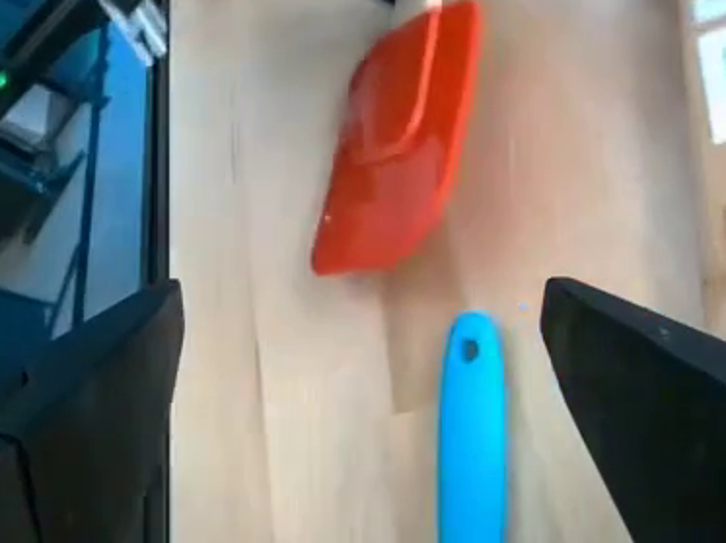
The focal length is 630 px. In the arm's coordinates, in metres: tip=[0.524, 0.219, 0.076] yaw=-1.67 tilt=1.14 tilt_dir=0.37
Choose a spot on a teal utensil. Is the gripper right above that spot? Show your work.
Teal utensil: at (468, 427)
Going straight down, the gripper lands at: (567, 388)
Gap right in the picture: about -0.023 m
Gap up in the picture: about -0.007 m
Picture right, in the arm's axes = (cos(yaw), sin(yaw)) = (cos(-1.67), sin(-1.67)) = (-0.099, -0.995)
Picture up, in the arm's axes = (-sin(yaw), cos(yaw)) = (0.995, -0.099)
Move = gap right * picture right + gap up * picture up = -0.023 * (-0.099, -0.995) + (-0.007) * (0.995, -0.099) = (-0.005, 0.024) m
Target = tip + move = (0.524, 0.219) + (-0.005, 0.024) = (0.519, 0.243) m
Length of the move = sqrt((-0.005)^2 + 0.024^2) = 0.025 m
Lined up (within 0.02 m)? 0.025 >= 0.02, so no
